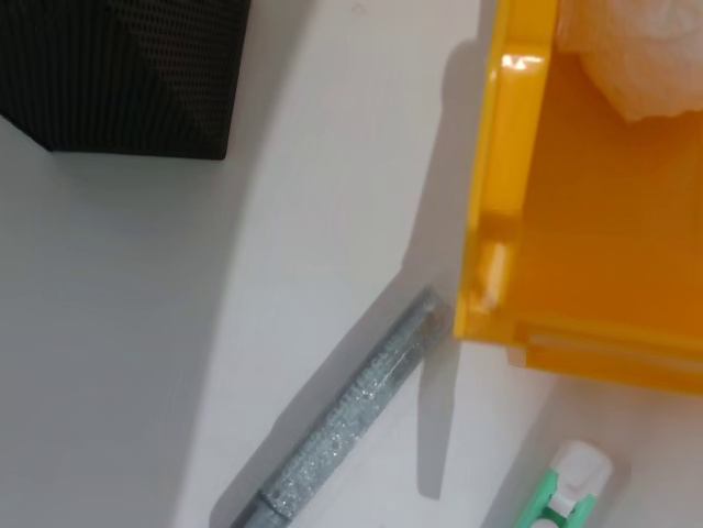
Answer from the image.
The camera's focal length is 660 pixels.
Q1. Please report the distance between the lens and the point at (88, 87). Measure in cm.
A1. 20.1

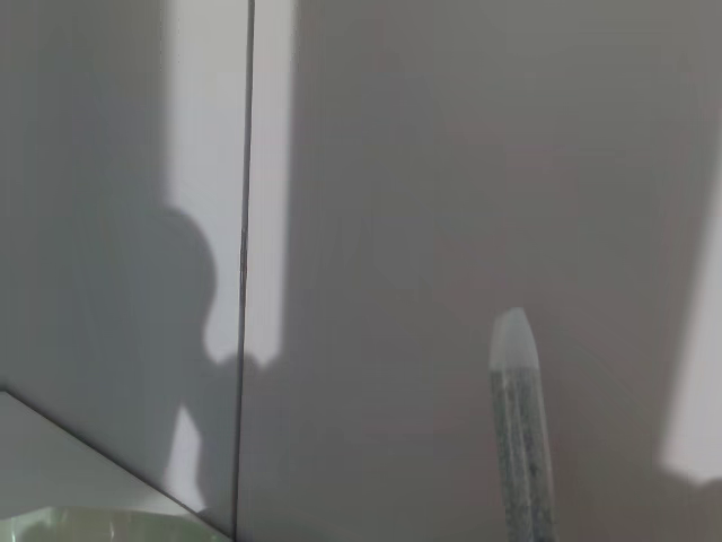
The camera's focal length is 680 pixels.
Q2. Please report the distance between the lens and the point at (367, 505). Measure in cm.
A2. 37.9

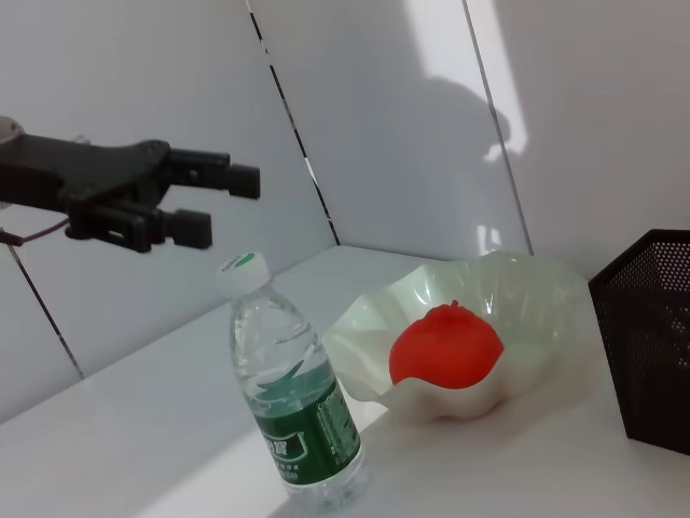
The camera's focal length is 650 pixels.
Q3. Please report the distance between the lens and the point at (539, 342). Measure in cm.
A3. 53.2

